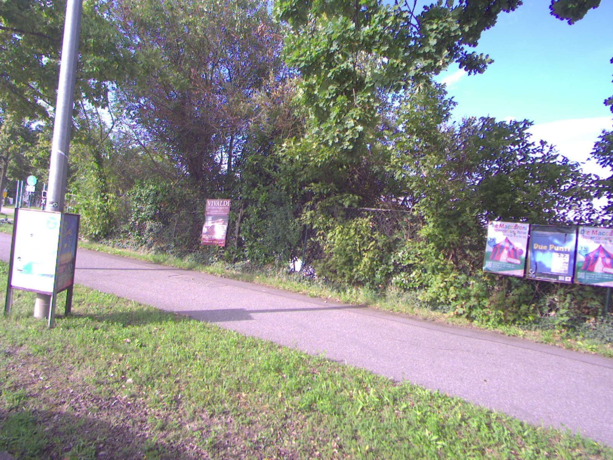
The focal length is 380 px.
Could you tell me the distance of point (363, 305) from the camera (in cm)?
725

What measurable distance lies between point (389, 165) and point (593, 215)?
10.9ft

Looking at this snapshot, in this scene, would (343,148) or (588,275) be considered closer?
(343,148)

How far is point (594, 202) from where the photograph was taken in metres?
6.30

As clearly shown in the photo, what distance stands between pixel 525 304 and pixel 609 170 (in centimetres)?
322

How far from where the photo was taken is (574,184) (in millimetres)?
6795

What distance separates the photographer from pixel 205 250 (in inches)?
388

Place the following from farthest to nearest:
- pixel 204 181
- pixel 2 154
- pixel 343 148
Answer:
pixel 2 154
pixel 204 181
pixel 343 148

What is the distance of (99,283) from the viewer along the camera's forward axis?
680 centimetres

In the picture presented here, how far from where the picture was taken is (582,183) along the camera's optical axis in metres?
6.81

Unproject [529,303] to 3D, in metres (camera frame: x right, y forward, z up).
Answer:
(3.70, 6.49, -1.18)

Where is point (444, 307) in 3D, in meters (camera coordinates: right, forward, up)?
(2.48, 6.94, -1.35)

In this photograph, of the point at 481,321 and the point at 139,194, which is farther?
the point at 139,194

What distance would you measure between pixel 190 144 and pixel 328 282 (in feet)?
18.5

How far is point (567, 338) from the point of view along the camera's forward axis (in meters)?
6.00

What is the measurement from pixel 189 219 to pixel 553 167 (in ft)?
28.3

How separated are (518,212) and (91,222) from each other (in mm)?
11317

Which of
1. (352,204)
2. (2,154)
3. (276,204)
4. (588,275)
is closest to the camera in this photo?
(588,275)

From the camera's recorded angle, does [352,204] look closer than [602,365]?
No

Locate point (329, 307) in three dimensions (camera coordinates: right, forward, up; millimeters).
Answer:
(410, 6861, -1350)

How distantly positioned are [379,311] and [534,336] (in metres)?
2.38

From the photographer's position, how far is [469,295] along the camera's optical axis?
6.68m

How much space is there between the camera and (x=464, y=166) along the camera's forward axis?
7.89 meters
